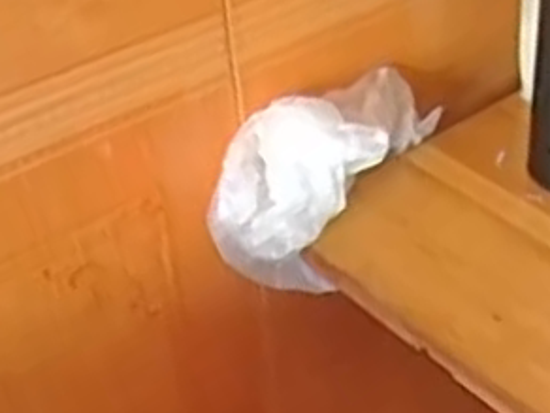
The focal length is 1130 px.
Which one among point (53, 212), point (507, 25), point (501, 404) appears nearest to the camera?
point (501, 404)

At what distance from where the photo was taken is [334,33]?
71.7 centimetres

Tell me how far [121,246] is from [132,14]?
14.3 centimetres

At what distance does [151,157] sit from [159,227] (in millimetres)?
48

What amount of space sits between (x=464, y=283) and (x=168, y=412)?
9.34 inches

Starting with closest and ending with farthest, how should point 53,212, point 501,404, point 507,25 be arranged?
1. point 501,404
2. point 53,212
3. point 507,25

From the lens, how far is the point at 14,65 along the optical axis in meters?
0.58

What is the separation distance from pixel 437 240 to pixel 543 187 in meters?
0.08

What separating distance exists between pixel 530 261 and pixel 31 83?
0.954ft

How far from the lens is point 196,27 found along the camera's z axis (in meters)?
0.64

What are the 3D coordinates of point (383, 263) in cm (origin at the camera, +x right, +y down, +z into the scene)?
(6.2, 3.3, 65.0)

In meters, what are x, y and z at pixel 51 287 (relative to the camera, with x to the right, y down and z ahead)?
(-0.126, 0.046, 0.658)

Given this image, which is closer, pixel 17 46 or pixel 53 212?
pixel 17 46

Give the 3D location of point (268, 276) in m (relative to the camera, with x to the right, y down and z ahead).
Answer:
(-0.004, 0.044, 0.720)

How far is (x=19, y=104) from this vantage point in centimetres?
59.6

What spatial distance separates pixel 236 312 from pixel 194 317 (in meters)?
0.04

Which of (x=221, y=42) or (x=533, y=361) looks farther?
(x=221, y=42)

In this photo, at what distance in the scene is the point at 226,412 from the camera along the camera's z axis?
2.621 ft

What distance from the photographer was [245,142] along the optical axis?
0.68 meters

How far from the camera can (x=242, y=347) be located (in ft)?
2.55

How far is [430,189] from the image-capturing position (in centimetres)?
70.5

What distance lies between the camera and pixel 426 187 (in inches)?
27.80
